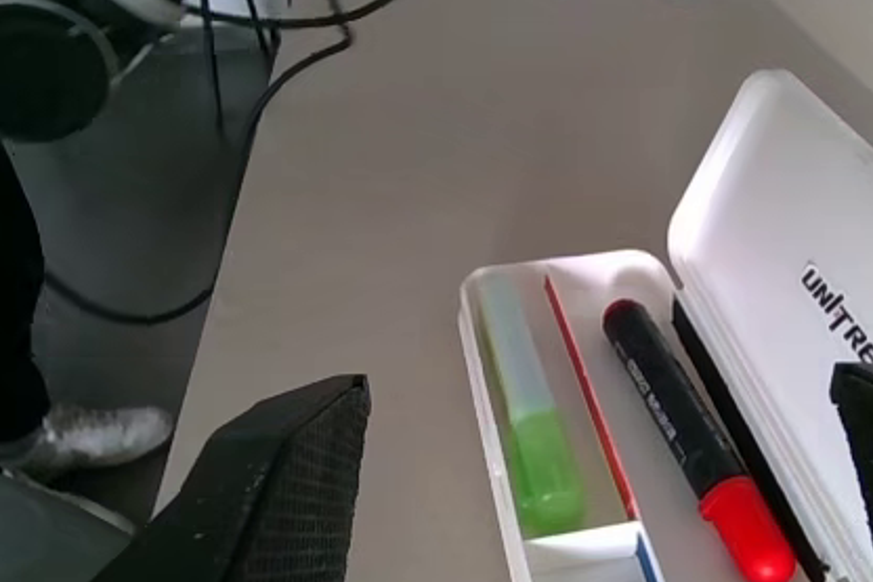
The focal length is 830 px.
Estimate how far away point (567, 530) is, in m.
0.25
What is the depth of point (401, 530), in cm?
26.9
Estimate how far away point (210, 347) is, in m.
0.34
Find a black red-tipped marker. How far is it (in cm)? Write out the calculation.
Pixel: (695, 442)
Opposite edges: (673, 460), (719, 433)
Size in the image = √((719 − 673)² + (460 − 433)²) = 53 px
Actual size ≈ 1.7 cm
Distance from the camera = focal length × actual size / size in the image = 830 × 1.7 / 53 = 26.6 cm
